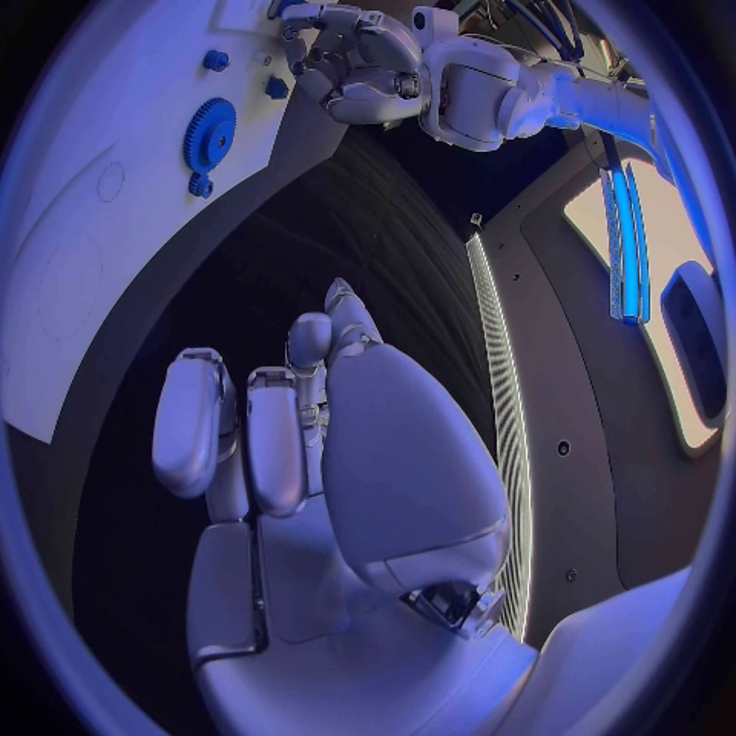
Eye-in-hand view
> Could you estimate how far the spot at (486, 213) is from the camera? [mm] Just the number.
2311
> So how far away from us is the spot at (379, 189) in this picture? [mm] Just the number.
1405
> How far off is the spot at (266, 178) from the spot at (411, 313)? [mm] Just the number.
876
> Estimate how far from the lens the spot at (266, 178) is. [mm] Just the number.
288
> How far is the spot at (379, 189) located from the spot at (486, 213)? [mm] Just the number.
1958
